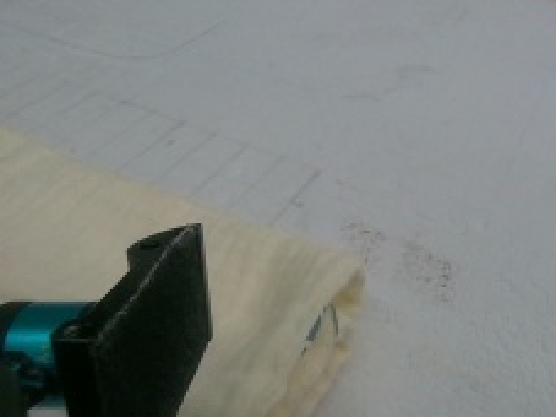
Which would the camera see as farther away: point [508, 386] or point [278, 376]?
point [508, 386]

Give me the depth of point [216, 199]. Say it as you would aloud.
two hundred thirty millimetres

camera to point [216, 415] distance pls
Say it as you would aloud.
one hundred thirty millimetres

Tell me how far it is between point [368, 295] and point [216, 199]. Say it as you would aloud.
seventy-nine millimetres

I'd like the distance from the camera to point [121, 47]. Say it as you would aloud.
three hundred thirty-nine millimetres

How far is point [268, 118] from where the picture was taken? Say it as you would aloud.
two hundred seventy-four millimetres

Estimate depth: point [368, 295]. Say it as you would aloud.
one hundred eighty-eight millimetres

